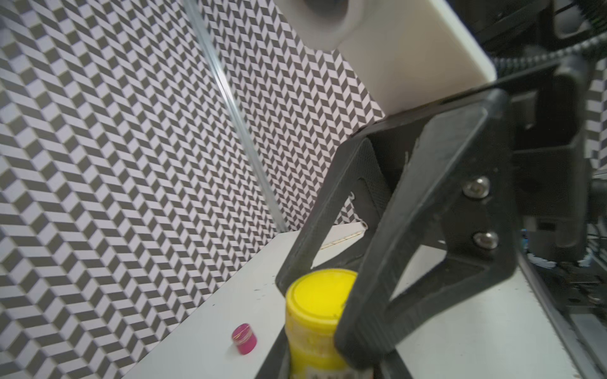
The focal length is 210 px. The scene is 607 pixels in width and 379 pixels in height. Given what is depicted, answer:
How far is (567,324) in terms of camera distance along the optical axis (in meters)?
0.246

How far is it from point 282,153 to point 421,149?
735mm

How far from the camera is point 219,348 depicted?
1.327ft

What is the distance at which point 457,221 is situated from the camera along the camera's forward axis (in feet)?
0.270

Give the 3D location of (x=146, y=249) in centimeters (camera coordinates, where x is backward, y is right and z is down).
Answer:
(-49.8, -41.4, 10.2)

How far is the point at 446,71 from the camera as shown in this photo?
0.083 metres

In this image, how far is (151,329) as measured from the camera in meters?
0.484

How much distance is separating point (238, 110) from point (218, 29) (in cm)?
22.8

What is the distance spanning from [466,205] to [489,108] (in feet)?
0.099

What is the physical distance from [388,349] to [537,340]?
304 mm

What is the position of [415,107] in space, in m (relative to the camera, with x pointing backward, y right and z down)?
(-0.102, 0.045, -0.043)

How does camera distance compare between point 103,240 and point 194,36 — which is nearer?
point 103,240

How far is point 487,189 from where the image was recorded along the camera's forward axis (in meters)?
0.069

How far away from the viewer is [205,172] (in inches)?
25.59

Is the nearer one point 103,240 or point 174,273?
point 103,240

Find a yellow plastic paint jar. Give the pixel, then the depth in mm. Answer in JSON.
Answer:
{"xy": [310, 351], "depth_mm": 70}

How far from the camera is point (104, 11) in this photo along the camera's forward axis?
481mm

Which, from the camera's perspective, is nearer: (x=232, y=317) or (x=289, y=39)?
(x=232, y=317)
